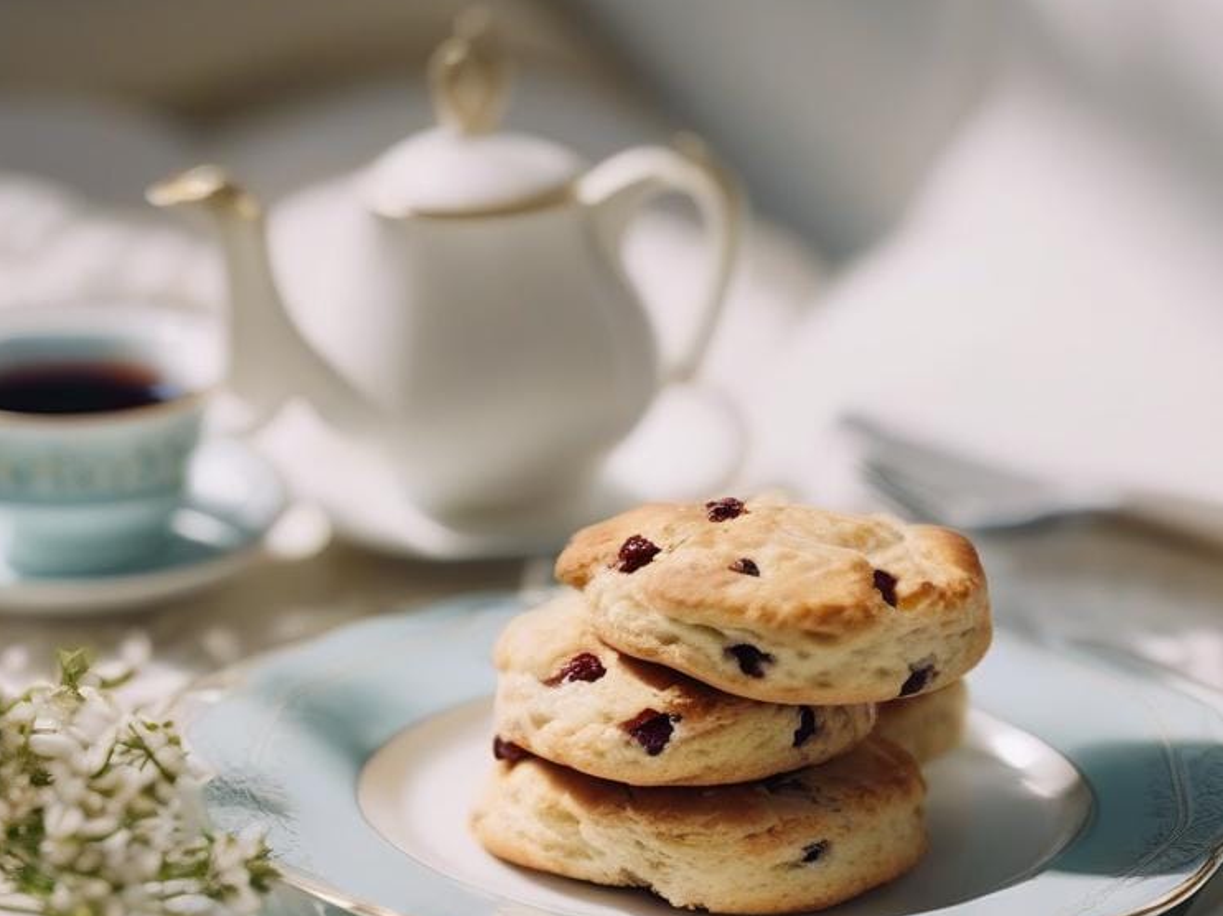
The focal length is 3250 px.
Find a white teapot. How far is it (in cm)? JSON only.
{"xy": [468, 299], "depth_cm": 90.5}
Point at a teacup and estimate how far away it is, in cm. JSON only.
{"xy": [58, 425], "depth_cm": 86.9}
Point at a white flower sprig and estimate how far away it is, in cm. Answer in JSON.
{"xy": [46, 817], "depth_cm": 68.5}
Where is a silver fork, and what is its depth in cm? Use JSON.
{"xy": [1063, 500], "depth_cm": 91.2}
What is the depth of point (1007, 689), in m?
0.778
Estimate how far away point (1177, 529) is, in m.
0.918
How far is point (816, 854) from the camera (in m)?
0.692
